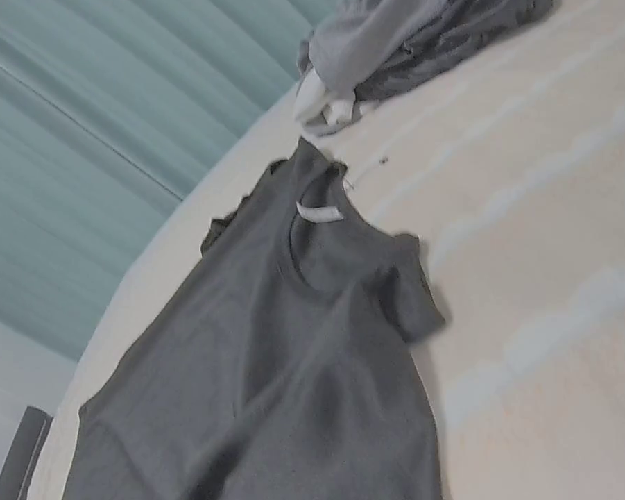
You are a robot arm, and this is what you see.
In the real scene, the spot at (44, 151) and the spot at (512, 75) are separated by 2.06 meters, point to point.
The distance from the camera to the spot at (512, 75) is 0.24 meters.
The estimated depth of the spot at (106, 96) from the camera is 1.55 meters.
